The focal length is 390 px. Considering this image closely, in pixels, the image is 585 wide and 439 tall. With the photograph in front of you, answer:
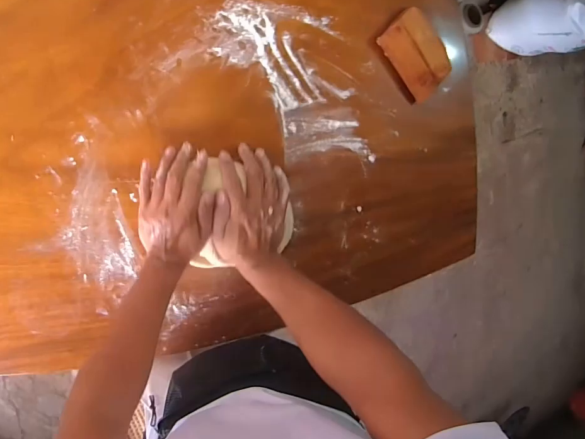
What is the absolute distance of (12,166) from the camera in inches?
17.78

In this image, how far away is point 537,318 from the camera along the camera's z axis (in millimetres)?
2214

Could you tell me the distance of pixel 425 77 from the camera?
0.589 m

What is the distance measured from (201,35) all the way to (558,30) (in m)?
1.449

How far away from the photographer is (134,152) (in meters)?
0.501

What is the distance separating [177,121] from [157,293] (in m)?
0.235

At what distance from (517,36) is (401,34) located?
4.135 ft

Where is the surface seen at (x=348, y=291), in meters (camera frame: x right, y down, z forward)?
(0.106, 0.133, 0.704)

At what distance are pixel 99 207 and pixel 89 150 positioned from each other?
0.084 metres

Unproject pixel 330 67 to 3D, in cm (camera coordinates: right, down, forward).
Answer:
(6.4, -22.5, 55.3)

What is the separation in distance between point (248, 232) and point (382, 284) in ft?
1.095

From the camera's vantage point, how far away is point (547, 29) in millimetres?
1193

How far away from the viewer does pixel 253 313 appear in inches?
25.06

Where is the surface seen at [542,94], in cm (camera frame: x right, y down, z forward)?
(142.9, -60.8, 175.1)

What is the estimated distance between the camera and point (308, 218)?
2.014 ft

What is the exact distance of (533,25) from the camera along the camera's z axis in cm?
125.7

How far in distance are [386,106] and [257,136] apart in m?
0.222

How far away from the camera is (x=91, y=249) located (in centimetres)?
52.3
